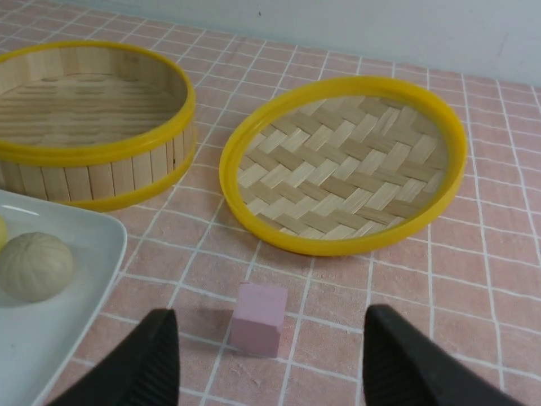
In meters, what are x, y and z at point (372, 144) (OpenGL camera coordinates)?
(0.099, 0.057, -0.505)

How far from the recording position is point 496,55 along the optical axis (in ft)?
2.39

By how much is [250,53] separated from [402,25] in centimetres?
21.6

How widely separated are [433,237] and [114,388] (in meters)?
0.42

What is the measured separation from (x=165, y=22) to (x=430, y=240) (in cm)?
54.7

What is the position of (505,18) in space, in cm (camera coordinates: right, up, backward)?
(31.0, 24.3, -69.7)

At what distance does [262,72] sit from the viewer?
27.36 inches

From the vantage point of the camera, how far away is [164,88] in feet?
1.85

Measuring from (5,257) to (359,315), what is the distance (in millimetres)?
261

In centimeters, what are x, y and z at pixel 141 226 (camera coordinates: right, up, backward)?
(-11.3, -2.1, -44.4)

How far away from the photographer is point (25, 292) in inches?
13.87

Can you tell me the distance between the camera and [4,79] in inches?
21.02

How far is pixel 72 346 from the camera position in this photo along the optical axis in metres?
0.33

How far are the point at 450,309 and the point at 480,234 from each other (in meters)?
0.10

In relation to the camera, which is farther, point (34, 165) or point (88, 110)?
point (88, 110)

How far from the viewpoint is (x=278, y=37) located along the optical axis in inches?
30.86

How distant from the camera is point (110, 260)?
1.275 ft

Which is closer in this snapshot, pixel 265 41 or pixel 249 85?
pixel 249 85

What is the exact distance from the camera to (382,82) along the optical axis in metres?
0.53

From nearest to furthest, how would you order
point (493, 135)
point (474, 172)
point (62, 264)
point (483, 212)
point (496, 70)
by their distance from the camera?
1. point (62, 264)
2. point (483, 212)
3. point (474, 172)
4. point (493, 135)
5. point (496, 70)

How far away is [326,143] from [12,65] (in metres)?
0.34

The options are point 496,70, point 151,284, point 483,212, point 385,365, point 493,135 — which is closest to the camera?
point 385,365

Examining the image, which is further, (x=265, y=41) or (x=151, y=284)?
(x=265, y=41)
